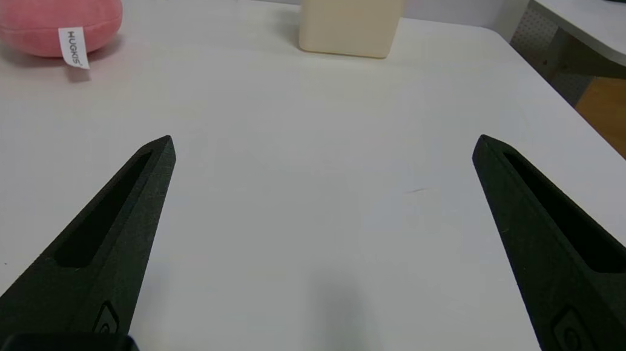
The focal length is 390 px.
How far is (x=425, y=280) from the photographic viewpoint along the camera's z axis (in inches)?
9.12

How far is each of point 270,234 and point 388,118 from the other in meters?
0.182

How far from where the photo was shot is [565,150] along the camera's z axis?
0.362 m

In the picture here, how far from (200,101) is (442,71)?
0.929ft

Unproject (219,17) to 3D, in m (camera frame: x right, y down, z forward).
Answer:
(-0.128, -0.217, 0.524)

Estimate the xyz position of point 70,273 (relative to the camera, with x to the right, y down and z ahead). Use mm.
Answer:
(-44, 18, 68)

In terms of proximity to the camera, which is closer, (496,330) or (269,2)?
(496,330)

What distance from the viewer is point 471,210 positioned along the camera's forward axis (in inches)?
11.16

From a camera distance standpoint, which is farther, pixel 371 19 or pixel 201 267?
pixel 371 19

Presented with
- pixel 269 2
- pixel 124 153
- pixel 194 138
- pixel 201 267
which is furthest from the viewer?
pixel 269 2

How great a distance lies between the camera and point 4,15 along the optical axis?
319 millimetres

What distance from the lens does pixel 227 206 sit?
0.838ft

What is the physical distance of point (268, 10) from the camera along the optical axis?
0.569m

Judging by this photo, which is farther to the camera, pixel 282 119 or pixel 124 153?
pixel 282 119

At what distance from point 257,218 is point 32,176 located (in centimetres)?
15.7

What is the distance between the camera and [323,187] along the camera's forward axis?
0.923 feet

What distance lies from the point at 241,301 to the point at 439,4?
1.856 ft

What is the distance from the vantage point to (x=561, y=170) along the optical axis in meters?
0.336

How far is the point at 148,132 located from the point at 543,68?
36.56 inches

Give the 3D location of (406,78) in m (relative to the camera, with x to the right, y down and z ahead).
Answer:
(0.103, -0.108, 0.439)

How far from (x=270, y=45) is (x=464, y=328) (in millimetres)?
375

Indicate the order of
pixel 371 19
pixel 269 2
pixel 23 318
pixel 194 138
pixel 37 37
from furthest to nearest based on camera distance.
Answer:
1. pixel 269 2
2. pixel 371 19
3. pixel 37 37
4. pixel 194 138
5. pixel 23 318

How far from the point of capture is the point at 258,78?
39.8 cm
